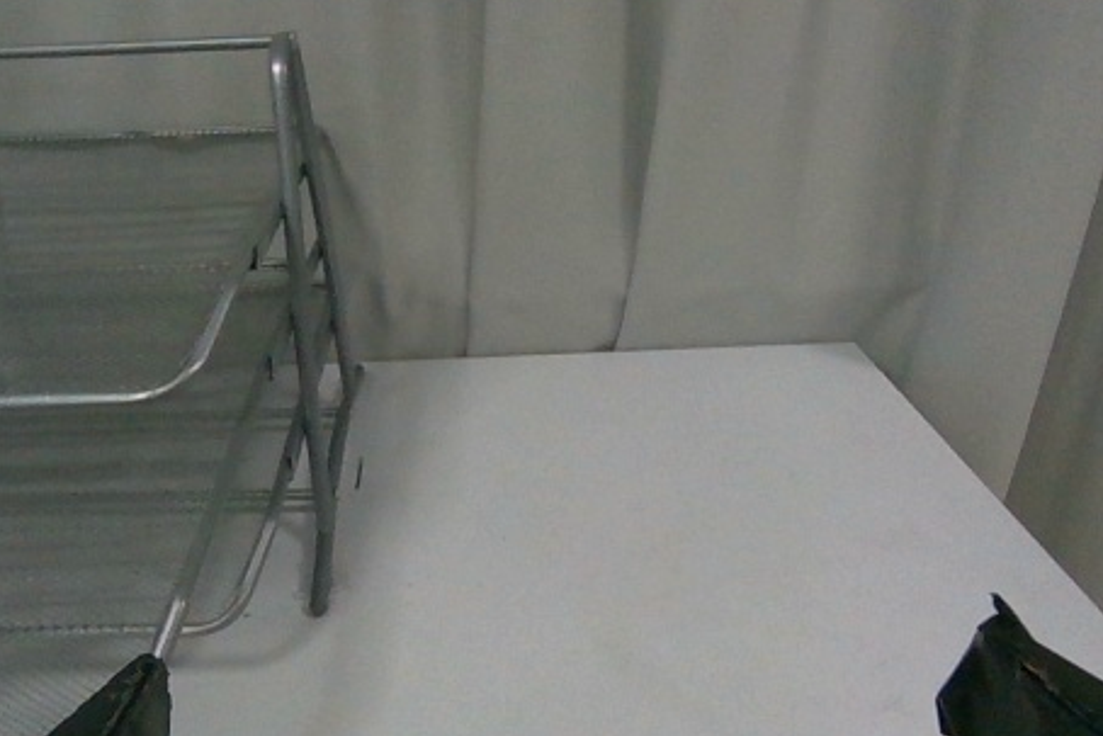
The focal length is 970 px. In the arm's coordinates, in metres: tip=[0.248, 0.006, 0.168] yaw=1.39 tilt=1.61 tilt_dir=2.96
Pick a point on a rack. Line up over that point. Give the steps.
Rack: at (300, 309)
Spot straight below the gripper: below the image
Gap right in the image ≈ -0.091 m
Gap up in the image ≈ 0.404 m
Image right, in the arm's axes = (cos(yaw), sin(yaw)) = (cos(1.39), sin(1.39)) = (0.180, 0.984)
Image up, in the arm's axes = (-sin(yaw), cos(yaw)) = (-0.984, 0.180)
Move = gap right × image right + gap up × image up = -0.091 × (0.180, 0.984) + 0.404 × (-0.984, 0.180) = (-0.414, -0.017) m
New position = tip + move = (0.248, 0.006) + (-0.414, -0.017) = (-0.166, -0.011) m
Length of the move = √((-0.414)² + (-0.017)²) = 0.414 m
Lined up before the move (within 0.02 m)? 0.414 ≥ 0.02, so no
